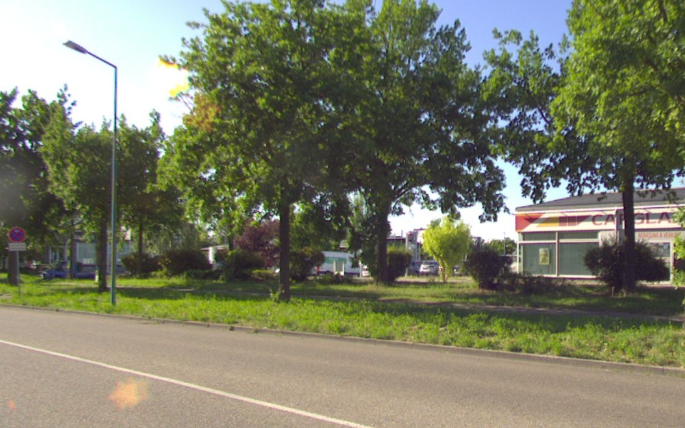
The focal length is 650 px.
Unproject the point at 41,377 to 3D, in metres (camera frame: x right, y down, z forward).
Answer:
(-4.06, 2.20, 9.56)

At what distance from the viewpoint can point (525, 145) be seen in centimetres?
2036

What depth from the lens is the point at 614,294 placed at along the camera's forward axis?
20.3m

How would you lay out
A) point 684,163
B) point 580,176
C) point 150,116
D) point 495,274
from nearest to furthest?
point 684,163 < point 580,176 < point 495,274 < point 150,116

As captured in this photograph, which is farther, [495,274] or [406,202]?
[406,202]

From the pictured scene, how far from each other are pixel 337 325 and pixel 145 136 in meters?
17.5

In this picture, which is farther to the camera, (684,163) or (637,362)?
(684,163)

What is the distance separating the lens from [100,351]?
41.5ft

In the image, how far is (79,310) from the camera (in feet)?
78.4

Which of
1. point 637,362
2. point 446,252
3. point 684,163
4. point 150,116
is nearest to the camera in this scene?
point 637,362

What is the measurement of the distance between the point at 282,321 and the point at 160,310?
7.15m

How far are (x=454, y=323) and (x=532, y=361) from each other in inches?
132

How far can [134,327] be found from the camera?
18.8m

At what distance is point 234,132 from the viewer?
1744cm

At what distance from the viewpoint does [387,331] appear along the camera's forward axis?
1385 cm

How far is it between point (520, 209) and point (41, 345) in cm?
2754

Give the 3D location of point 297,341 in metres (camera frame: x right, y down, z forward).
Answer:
(-0.95, 2.75, 14.54)

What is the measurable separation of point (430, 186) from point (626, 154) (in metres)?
12.4

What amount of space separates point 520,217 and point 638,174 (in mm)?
16213

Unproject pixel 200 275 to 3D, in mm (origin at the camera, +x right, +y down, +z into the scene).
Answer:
(-8631, 3742, 41972)

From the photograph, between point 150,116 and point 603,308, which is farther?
point 150,116

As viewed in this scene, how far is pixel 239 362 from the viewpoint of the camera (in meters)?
11.0

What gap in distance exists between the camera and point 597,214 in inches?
1280
